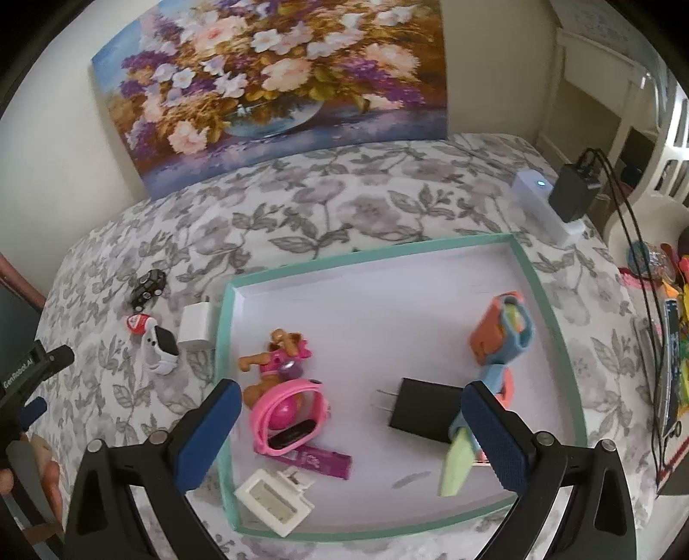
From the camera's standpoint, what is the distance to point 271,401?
16.3 centimetres

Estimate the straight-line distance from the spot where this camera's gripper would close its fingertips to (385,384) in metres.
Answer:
0.086

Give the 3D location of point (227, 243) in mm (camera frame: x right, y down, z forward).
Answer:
(-156, -77, 308)

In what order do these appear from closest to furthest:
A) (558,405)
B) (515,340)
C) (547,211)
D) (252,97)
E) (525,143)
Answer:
(515,340) → (558,405) → (547,211) → (252,97) → (525,143)

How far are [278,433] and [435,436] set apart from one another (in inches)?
4.42

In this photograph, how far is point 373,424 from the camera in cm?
19.1

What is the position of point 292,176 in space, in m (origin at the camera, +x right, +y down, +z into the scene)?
(-0.085, -0.189, 0.356)

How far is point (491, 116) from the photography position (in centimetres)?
37.4

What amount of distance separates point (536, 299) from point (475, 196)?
162 millimetres

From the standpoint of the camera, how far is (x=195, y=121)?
31.2 centimetres

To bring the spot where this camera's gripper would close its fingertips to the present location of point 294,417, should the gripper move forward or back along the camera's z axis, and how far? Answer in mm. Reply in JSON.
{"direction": "forward", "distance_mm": 51}

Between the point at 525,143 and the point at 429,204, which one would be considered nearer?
the point at 429,204

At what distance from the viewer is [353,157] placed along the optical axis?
360 millimetres

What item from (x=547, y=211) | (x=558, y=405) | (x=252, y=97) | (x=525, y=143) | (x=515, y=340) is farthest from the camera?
(x=525, y=143)

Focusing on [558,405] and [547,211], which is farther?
[547,211]

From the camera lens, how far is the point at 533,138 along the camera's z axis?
1.296 feet

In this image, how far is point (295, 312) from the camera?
24.6cm

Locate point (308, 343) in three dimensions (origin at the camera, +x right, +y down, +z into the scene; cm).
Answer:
(-3.6, 3.5, 23.0)

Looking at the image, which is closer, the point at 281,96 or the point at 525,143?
the point at 281,96

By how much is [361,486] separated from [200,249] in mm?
332

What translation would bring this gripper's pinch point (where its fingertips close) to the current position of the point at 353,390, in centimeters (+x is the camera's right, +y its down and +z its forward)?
(0.2, 3.3, 7.7)

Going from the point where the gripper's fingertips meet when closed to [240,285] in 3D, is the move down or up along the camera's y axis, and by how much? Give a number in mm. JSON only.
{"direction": "up", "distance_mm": 54}

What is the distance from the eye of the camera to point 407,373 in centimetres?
20.7

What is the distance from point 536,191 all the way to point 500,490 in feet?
1.097

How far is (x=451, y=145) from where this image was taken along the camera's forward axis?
1.170 ft

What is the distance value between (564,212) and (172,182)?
2.107 ft

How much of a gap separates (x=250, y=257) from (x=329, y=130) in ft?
0.815
